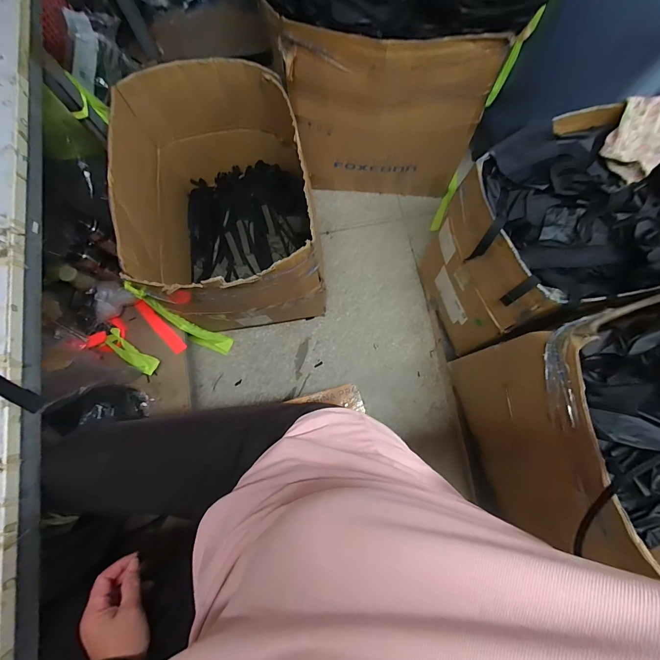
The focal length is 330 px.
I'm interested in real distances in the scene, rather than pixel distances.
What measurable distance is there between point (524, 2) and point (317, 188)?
761mm

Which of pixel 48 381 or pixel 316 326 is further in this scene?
pixel 316 326

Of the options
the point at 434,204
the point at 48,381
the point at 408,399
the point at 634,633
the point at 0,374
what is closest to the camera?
the point at 634,633

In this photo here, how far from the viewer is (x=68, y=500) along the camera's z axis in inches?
18.64

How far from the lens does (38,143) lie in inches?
22.58

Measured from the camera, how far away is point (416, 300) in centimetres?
118.6

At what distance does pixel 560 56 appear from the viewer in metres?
0.79

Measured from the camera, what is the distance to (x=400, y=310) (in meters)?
1.19

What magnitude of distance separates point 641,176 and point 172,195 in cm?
126.0

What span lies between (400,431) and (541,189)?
0.78 m

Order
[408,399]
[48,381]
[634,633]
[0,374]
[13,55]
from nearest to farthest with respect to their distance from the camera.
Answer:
[634,633] → [0,374] → [13,55] → [48,381] → [408,399]

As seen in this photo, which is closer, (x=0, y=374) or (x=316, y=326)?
(x=0, y=374)

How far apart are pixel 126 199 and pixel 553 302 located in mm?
953

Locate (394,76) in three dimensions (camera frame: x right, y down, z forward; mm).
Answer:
(160, -632, 819)

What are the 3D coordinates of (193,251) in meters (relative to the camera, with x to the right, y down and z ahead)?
(-0.491, -0.282, 1.182)

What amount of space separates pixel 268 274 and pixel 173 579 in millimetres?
542

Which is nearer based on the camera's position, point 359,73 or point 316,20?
point 316,20

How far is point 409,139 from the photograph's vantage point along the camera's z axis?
3.413 ft

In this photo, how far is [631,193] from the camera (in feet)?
2.28

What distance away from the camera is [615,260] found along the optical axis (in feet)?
2.23

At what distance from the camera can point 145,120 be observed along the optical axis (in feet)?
2.96

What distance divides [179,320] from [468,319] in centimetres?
83.1

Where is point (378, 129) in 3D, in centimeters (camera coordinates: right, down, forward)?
(14.5, -60.4, 99.1)
